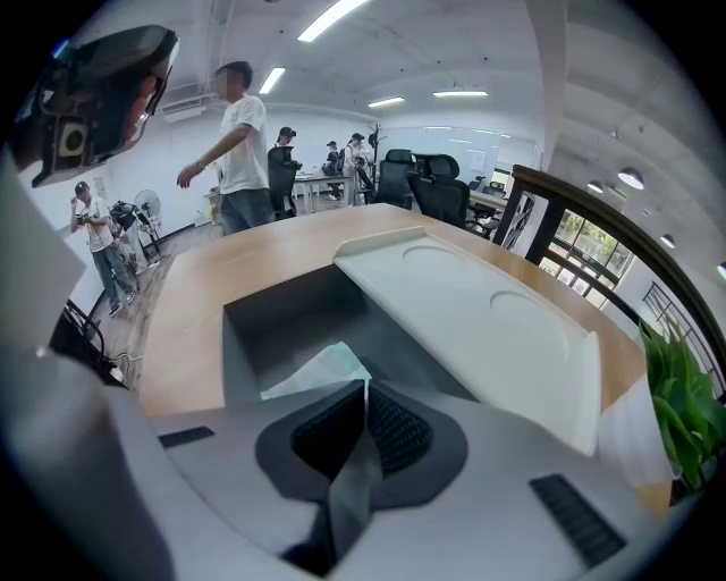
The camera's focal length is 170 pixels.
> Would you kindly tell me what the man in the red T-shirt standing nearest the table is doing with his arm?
The man standing nearest the table is actually wearing a white T-shirt, and his arm is held out in front of him.
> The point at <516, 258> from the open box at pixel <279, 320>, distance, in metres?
The real-world distance between the point at <516, 258> and the open box at pixel <279, 320> is approximately 0.577 metres.
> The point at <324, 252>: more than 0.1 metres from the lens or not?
Yes
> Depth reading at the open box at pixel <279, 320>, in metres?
The scene depth at the open box at pixel <279, 320> is 0.178 metres.
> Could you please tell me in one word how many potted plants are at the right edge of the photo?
One
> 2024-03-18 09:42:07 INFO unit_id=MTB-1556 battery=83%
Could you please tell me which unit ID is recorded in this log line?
The unit ID is MTB-1556.
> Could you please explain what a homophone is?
A homophone is a word that sounds the same as another word but has a different meaning, such as "pair" and "pear".
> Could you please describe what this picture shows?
A fisheye view from a gripper shows an open grey container and a pale lid-like panel on a wooden table, with several people and office chairs in a bright room behind.
